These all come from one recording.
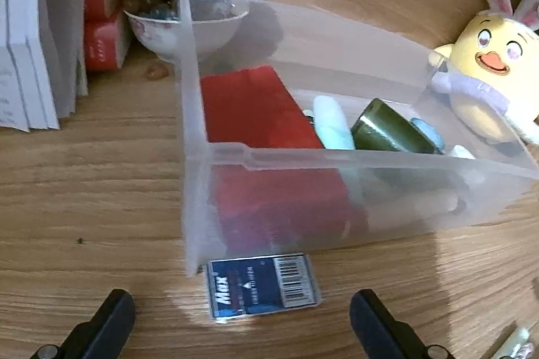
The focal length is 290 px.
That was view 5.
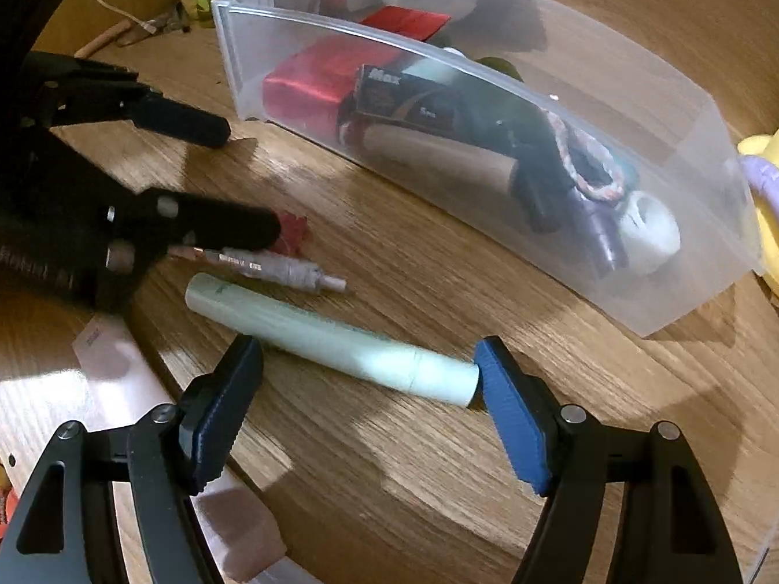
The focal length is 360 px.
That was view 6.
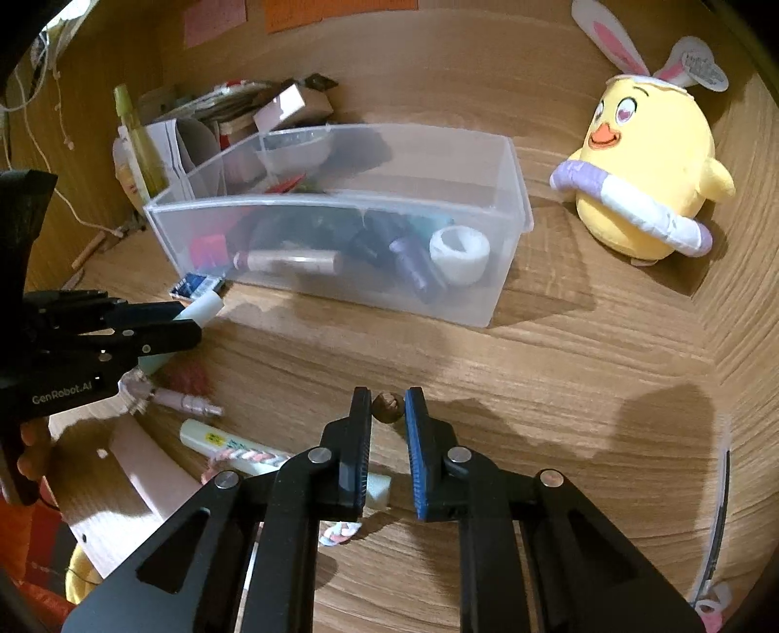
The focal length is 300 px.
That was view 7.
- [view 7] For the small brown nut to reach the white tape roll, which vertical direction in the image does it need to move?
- up
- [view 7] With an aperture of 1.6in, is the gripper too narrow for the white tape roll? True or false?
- false
